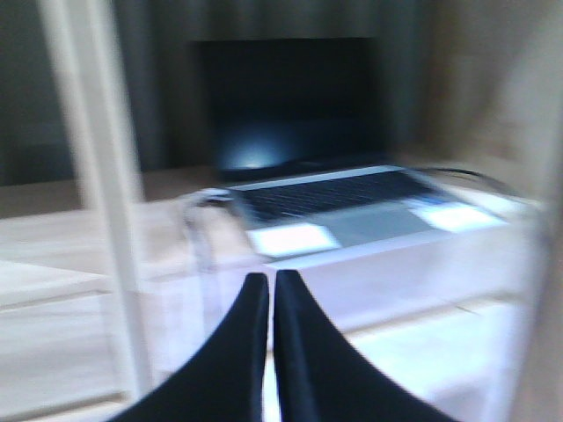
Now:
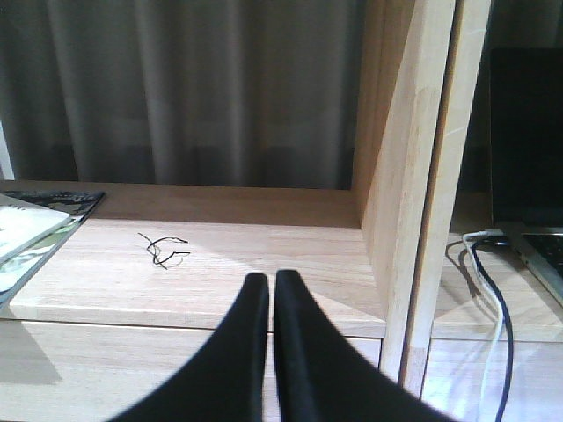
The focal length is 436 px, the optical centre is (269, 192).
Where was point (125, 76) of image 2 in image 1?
out of view
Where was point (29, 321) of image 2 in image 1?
out of view
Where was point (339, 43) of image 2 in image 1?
hidden
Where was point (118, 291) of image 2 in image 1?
out of view
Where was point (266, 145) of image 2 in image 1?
[22, 144]
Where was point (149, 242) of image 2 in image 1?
out of view
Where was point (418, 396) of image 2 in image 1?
[153, 331]
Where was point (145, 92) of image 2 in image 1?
out of view
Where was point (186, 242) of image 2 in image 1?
out of view
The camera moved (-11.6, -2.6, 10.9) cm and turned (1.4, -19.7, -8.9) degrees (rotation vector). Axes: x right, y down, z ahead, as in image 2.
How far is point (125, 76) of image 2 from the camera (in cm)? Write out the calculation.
Match in image 1: out of view, so can't triangulate
Estimated depth ≈ 68.3 cm
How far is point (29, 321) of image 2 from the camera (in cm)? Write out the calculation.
Match in image 1: out of view, so can't triangulate
Estimated depth ≈ 39.6 cm
